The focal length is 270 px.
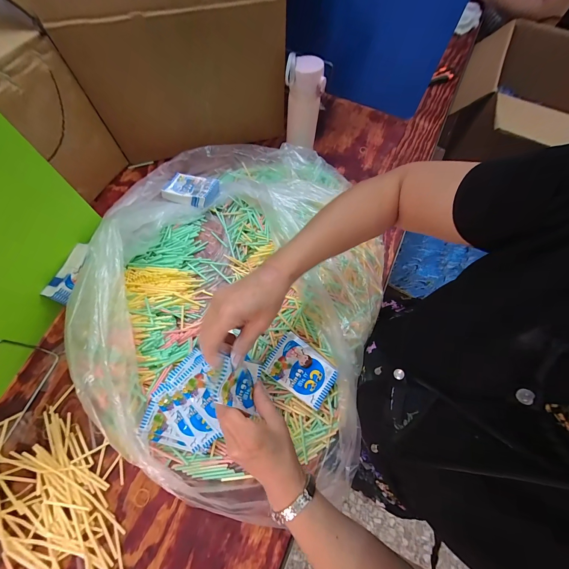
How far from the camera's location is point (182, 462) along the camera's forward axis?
0.407 metres

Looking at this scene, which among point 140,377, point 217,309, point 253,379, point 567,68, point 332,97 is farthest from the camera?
point 567,68

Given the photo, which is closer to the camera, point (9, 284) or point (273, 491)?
point (273, 491)

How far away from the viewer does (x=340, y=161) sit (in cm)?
66.7

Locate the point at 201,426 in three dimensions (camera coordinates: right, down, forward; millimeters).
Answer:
(-121, 209, 393)

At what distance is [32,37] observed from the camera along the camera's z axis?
0.417 m

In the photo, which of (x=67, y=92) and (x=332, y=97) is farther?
(x=332, y=97)

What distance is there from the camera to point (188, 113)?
633 mm

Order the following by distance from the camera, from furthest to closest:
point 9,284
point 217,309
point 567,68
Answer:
point 567,68
point 9,284
point 217,309

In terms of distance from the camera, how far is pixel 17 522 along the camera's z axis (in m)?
0.372

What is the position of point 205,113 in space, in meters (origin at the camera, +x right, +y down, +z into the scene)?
(-0.191, -0.412, 0.646)

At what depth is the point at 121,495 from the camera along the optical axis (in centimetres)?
39.7

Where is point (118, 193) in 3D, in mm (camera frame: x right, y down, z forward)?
(-387, -212, 627)

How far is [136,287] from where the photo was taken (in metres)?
0.483

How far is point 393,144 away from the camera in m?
0.683

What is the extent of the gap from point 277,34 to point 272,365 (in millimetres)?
600

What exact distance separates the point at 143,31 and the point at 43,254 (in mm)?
415

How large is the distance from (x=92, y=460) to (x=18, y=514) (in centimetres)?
10.2

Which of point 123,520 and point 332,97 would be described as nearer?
point 123,520

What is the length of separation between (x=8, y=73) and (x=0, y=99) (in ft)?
0.128

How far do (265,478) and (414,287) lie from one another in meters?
0.683

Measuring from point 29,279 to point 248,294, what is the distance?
46.5cm

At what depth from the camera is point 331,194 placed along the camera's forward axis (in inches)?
21.33
